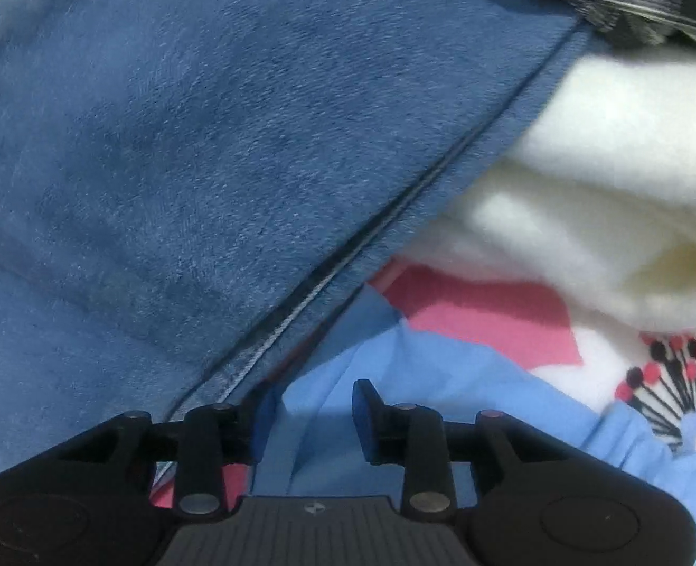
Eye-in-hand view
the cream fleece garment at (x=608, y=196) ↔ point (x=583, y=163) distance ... 0.7 in.
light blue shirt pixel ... (x=424, y=382)
